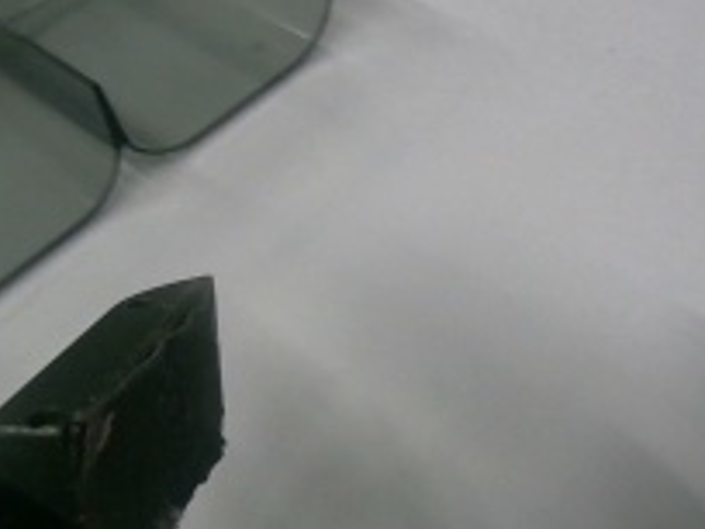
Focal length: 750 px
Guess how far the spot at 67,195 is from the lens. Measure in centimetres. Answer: 15.9cm
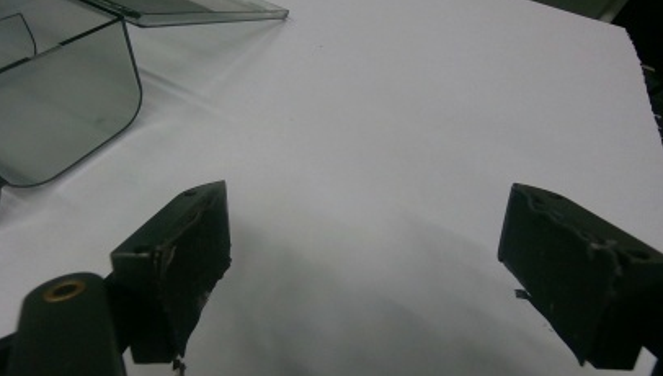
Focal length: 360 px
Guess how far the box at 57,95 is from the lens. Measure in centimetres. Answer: 12.1cm
